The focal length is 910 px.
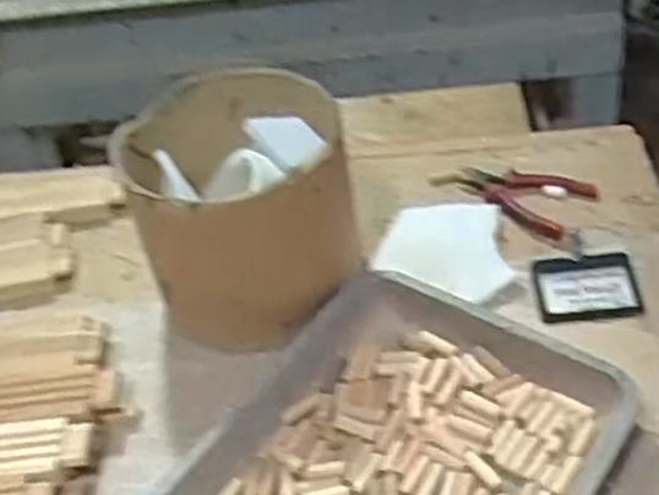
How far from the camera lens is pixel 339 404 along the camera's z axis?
2.656 ft

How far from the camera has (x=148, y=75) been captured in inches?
55.67

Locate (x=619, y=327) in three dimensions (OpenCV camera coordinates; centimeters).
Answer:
(27.4, 7.6, 84.6)

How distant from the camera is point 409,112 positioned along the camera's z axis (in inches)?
68.46

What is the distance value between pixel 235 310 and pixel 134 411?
0.446 feet

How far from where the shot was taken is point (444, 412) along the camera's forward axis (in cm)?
79.3

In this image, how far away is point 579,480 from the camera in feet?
2.394

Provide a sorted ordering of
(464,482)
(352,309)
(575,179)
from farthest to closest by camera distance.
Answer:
(575,179), (352,309), (464,482)

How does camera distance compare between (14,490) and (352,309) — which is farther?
(352,309)

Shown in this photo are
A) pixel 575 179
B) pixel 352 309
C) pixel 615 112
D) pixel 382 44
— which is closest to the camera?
pixel 352 309

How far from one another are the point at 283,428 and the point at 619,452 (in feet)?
0.934

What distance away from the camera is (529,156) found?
1034 millimetres

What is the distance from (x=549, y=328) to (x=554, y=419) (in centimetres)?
11.1

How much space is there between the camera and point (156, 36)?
1.348 metres

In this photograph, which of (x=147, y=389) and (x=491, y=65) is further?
(x=491, y=65)

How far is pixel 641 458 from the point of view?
28.75 inches

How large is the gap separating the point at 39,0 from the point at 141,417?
0.743 meters

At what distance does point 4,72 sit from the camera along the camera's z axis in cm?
140.2

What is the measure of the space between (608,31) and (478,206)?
0.505 m

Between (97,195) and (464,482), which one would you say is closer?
(464,482)

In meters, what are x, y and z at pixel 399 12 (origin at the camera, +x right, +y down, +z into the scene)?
(0.103, -0.342, 1.307)

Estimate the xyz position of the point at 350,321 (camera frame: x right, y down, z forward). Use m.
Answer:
(0.021, 0.070, 0.861)

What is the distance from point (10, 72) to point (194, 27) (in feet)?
0.985
